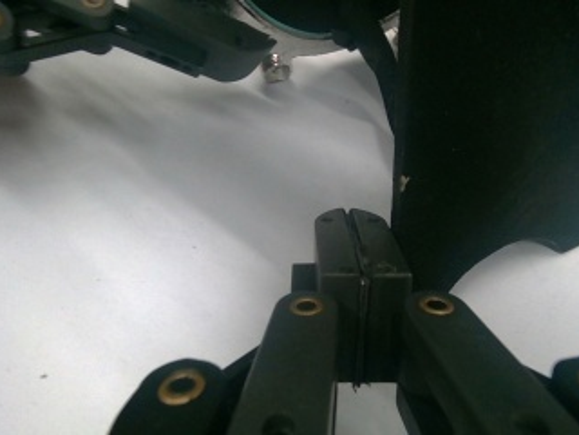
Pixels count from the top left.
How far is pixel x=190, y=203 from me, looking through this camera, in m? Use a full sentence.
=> Relative to the camera, pixel x=190, y=203 sits at a depth of 0.130 metres.
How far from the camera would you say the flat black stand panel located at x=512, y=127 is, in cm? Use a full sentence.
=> The z-distance from the camera to the flat black stand panel located at x=512, y=127 is 9.4 centimetres.
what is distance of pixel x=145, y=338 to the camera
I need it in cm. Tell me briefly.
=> The camera sees pixel x=145, y=338 at a depth of 10.9 centimetres.
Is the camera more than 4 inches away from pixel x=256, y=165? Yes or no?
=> yes
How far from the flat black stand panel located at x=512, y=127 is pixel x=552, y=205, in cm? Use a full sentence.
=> Going straight from pixel x=552, y=205 to the flat black stand panel located at x=512, y=127 covers 2.5 centimetres.
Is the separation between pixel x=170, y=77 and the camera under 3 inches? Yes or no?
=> no
